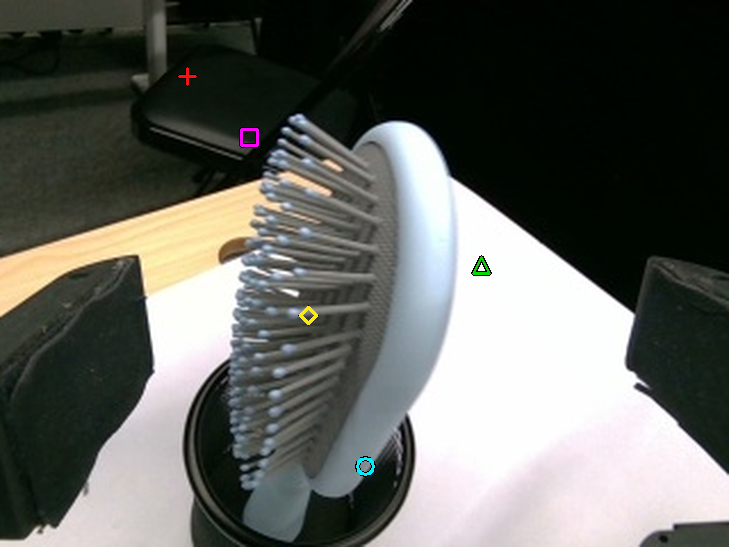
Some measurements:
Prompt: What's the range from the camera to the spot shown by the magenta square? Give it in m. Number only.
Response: 0.872

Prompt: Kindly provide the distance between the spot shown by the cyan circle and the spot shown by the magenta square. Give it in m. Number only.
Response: 0.825

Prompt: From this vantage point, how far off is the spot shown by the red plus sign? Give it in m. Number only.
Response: 0.962

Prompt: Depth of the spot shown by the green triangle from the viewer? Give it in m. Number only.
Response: 0.450

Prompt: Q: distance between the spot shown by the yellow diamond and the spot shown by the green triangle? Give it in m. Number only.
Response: 0.361

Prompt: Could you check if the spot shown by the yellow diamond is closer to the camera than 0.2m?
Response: yep

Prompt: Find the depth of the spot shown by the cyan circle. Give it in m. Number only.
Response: 0.127

